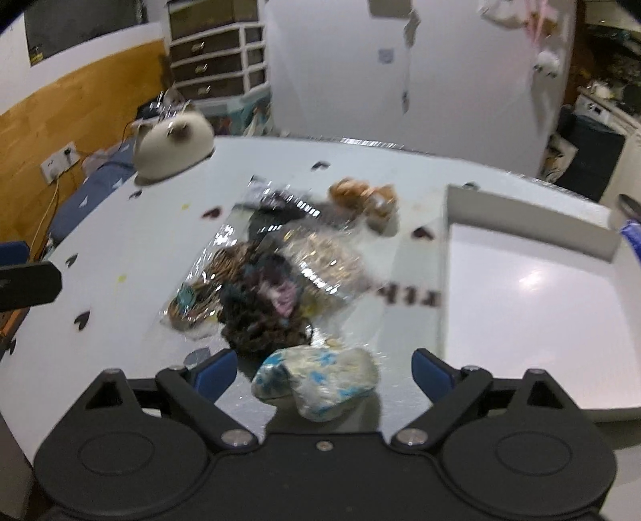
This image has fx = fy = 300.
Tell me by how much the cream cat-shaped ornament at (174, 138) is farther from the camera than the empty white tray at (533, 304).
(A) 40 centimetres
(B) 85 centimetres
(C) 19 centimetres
(C)

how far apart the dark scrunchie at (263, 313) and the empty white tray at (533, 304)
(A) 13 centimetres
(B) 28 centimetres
(B)

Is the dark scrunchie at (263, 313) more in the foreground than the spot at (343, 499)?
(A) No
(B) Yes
(A)

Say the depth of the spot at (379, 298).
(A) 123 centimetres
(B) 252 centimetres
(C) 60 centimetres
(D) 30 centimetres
(D)

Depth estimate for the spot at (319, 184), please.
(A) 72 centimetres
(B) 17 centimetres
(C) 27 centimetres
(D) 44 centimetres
(D)

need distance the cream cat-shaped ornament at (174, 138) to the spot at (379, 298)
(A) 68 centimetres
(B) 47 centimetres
(B)

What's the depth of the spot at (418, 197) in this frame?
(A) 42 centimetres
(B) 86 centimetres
(A)

